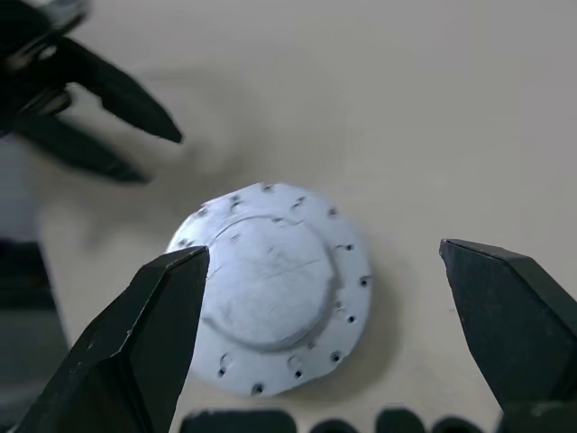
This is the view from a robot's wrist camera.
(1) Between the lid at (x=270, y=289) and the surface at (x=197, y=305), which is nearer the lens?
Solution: the surface at (x=197, y=305)
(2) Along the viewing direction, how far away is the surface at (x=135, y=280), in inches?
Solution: approx. 2.8 in
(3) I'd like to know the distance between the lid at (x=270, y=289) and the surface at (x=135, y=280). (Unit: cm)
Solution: approx. 8.4 cm
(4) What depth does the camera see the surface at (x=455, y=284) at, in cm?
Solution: approx. 9.3 cm
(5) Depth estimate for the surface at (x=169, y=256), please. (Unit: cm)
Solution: approx. 8.8 cm
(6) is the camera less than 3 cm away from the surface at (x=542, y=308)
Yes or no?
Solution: no
